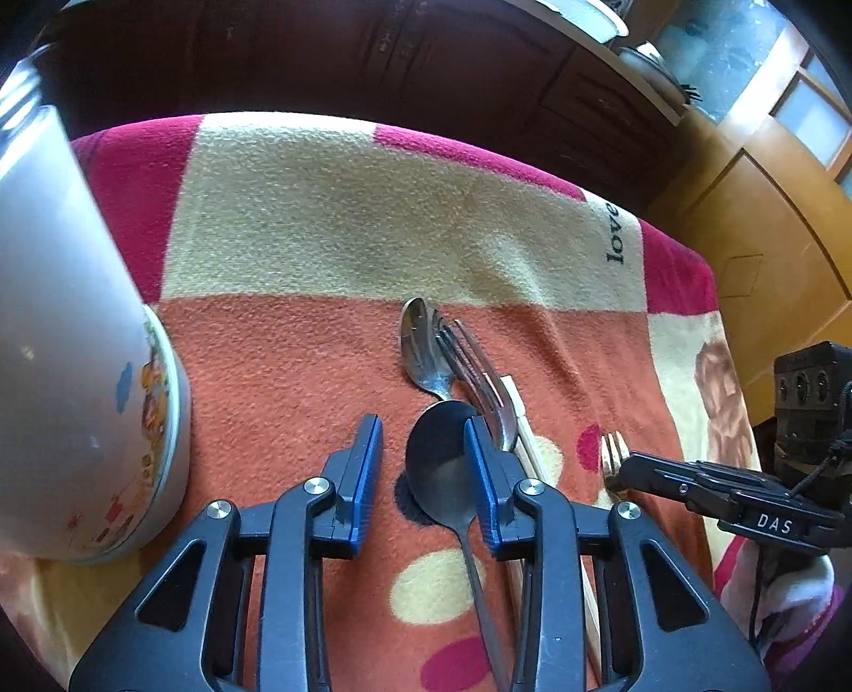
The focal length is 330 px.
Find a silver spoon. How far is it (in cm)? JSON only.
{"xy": [427, 368], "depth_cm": 14.5}
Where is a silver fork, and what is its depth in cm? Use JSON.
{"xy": [466, 356], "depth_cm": 14.7}
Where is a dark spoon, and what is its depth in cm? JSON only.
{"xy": [436, 467], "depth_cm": 12.1}
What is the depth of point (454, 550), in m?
0.113
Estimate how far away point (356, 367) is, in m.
0.138
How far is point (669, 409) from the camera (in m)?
0.211
